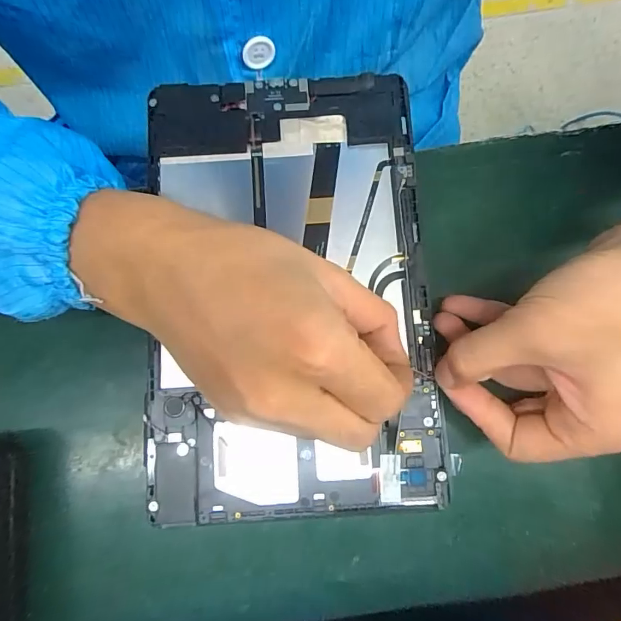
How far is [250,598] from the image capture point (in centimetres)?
23.3

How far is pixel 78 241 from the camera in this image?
182 millimetres

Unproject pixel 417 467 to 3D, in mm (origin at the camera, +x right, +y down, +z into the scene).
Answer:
(54, 79, 218)

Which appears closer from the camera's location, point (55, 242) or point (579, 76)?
point (55, 242)

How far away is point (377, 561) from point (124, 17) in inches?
13.59

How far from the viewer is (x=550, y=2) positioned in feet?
3.695

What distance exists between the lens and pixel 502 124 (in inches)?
42.37

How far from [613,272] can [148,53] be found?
29.5cm

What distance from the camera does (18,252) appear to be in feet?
0.606

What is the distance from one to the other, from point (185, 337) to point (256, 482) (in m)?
0.089

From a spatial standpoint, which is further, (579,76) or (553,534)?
(579,76)

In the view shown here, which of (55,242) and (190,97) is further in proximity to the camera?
(190,97)

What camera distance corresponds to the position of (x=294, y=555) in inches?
9.40

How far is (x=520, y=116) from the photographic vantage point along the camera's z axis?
1074 millimetres

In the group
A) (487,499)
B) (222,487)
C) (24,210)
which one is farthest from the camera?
(487,499)

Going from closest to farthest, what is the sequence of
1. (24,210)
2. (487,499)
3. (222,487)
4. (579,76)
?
(24,210) < (222,487) < (487,499) < (579,76)

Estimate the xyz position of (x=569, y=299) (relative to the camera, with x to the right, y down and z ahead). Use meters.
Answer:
(0.102, -0.004, 0.170)

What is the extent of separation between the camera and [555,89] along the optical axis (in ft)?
3.563

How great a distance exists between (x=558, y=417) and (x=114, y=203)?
0.702 ft

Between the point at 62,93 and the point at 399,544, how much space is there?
38.6 cm

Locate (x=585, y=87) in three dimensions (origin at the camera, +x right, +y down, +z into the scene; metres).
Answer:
(0.687, -0.556, 1.084)

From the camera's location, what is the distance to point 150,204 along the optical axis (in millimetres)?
180

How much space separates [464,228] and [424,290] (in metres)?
0.061
